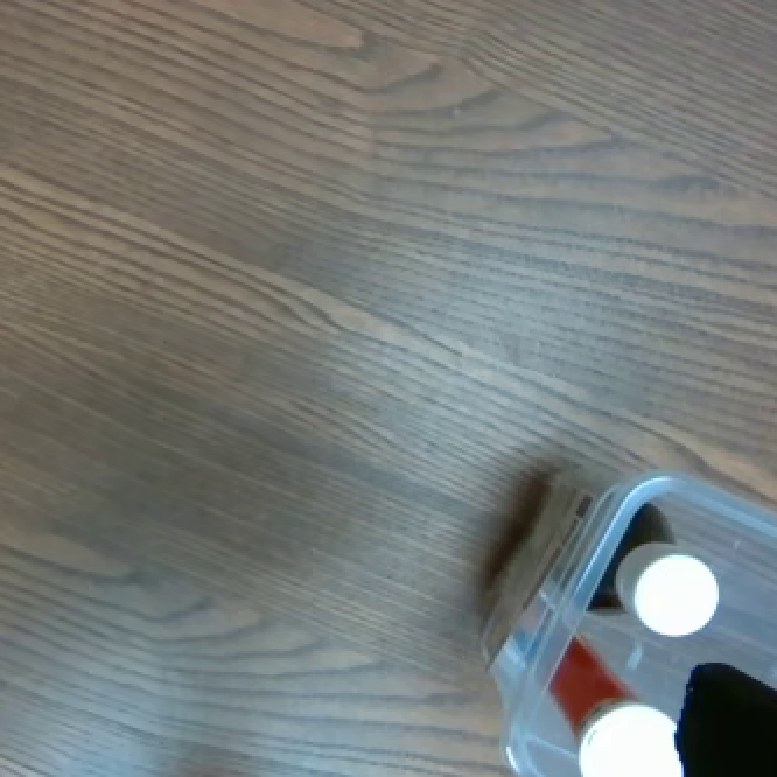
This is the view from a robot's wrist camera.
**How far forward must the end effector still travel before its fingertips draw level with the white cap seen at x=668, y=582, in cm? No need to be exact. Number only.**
14

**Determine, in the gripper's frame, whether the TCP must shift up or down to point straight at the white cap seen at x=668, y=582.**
down

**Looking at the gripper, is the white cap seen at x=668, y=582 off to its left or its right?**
right

